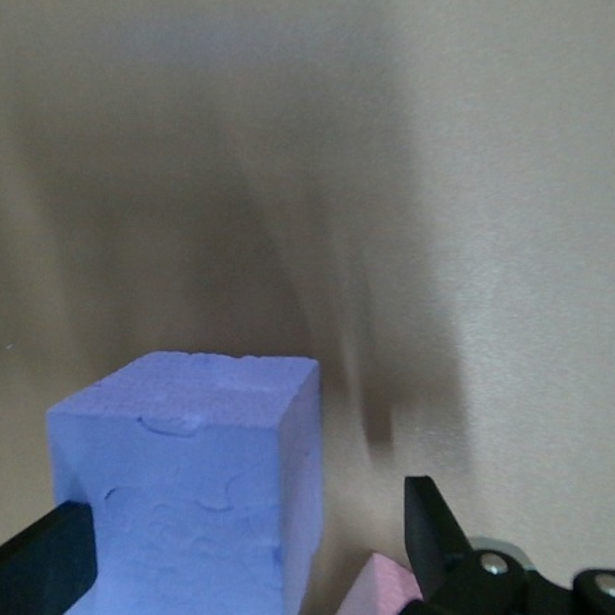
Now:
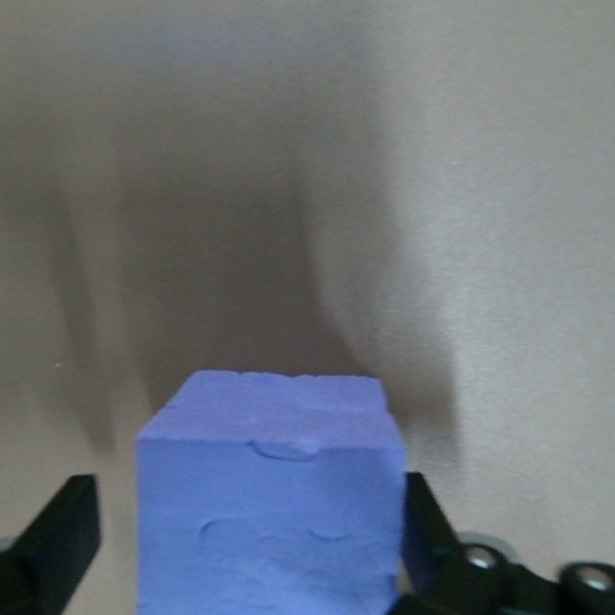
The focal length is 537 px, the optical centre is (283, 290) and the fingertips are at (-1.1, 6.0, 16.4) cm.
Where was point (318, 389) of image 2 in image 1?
[248, 369]
